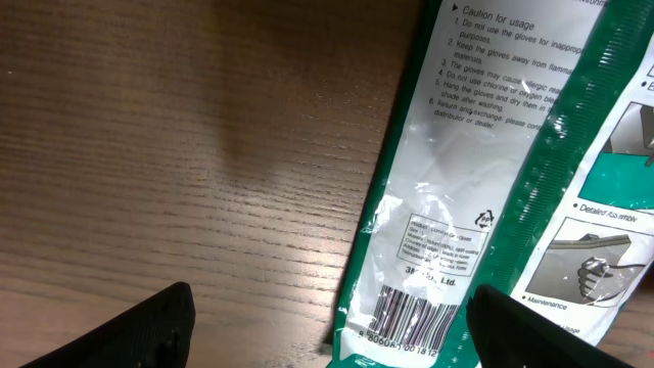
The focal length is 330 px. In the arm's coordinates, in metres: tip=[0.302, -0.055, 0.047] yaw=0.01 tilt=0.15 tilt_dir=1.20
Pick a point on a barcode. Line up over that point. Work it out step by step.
Barcode: pixel (410, 313)
Where the gripper would land: (320, 223)
Gap right in the picture ≈ 0.041 m
Gap up in the picture ≈ -0.040 m
Picture right, in the arm's axes = (cos(yaw), sin(yaw)) = (cos(0.01), sin(0.01)) = (1.000, 0.010)
Picture up, in the arm's axes = (-sin(yaw), cos(yaw)) = (-0.010, 1.000)
Move = gap right · picture right + gap up · picture up = 0.041 · (1.000, 0.010) + (-0.040) · (-0.010, 1.000) = (0.041, -0.040) m
Goal = tip + move = (0.302, -0.055) + (0.041, -0.040) = (0.343, -0.095) m
Distance to move = √(0.041² + (-0.040)²) = 0.057 m
Lined up before moving (within 0.02 m)? 0.057 ≥ 0.02, so no
